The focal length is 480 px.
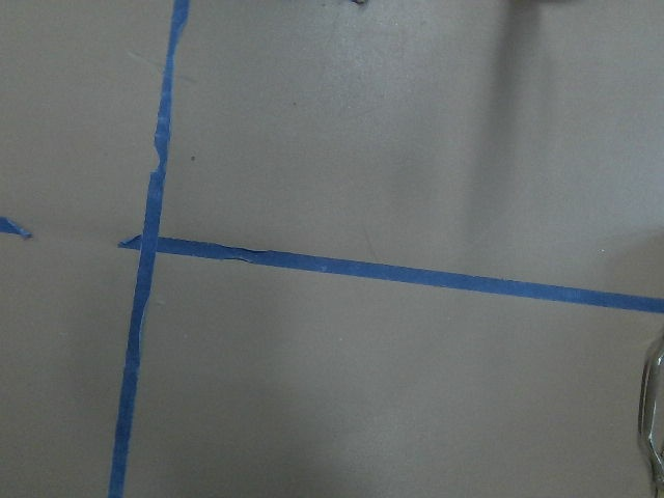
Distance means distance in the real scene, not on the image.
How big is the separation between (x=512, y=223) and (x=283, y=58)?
0.184 m

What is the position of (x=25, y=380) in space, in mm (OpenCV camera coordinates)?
(-196, 84, 304)

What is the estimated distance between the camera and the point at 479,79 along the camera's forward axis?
1.036 feet

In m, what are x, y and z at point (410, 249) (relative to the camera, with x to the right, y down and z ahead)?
(0.050, 0.001, 0.315)

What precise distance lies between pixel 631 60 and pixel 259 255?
28.0 centimetres

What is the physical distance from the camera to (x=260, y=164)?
31.0 centimetres

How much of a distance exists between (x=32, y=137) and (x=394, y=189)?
0.764 feet

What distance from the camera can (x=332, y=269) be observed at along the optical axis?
0.312 metres

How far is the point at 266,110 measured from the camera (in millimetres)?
310

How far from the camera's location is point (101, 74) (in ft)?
1.000

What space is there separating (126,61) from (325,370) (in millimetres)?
236

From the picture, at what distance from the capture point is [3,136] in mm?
302

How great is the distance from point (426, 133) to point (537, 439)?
0.216m

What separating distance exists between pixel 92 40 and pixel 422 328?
0.922ft

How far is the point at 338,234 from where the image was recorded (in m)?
0.312

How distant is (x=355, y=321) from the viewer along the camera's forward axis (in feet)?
1.028

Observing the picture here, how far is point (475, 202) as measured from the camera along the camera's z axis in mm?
316

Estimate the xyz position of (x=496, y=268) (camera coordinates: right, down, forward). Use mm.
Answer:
(108, 14, 317)
